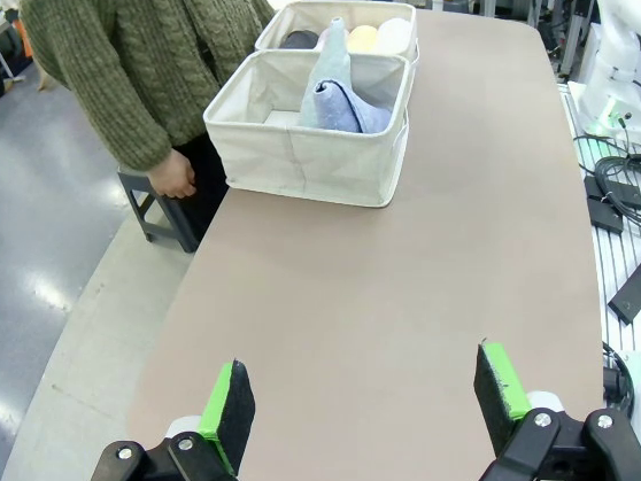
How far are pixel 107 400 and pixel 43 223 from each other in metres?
1.205

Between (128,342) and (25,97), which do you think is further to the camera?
(25,97)

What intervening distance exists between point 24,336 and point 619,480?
2.112m

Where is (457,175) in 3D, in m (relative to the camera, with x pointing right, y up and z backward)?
(0.223, 0.107, -0.648)

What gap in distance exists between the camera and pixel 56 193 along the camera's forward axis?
211.9 centimetres

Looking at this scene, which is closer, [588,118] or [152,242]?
[588,118]

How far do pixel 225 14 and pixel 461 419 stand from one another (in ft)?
2.523

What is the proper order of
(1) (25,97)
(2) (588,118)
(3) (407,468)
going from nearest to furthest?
(3) (407,468) → (2) (588,118) → (1) (25,97)

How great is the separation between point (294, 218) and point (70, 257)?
5.522 feet

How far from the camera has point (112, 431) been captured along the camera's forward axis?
1276mm

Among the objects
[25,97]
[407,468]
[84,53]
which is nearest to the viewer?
[407,468]

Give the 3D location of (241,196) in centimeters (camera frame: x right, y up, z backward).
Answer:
(-12.8, 7.1, -66.7)

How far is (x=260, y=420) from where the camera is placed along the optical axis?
0.458 metres

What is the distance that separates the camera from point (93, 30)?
50.9cm

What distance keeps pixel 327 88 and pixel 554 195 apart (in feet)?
1.324

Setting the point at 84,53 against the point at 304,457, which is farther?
the point at 84,53

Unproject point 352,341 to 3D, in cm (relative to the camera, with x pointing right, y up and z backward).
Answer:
(3.9, -12.5, -50.6)

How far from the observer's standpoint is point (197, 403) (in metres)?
0.475

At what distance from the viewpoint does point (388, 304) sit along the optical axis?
531 millimetres

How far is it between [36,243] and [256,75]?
74.34 inches

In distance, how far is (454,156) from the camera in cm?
67.3

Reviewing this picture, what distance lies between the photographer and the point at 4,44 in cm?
320.3

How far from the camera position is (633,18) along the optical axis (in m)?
0.626
